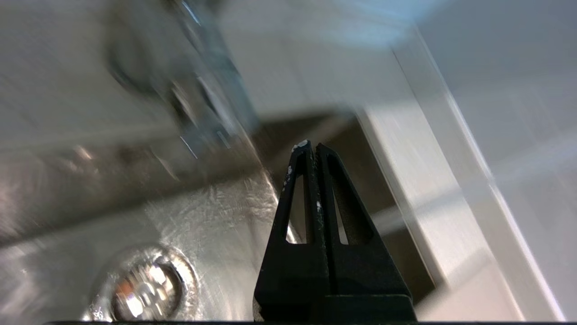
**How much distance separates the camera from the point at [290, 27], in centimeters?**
38.4

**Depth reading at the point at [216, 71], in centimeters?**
28.5

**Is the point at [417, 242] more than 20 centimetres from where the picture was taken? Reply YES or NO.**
YES.

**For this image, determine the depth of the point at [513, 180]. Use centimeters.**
42.6

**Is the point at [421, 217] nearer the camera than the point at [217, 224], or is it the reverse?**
point at [421, 217]

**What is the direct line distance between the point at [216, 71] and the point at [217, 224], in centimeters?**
22.9

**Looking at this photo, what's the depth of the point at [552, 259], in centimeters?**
41.5

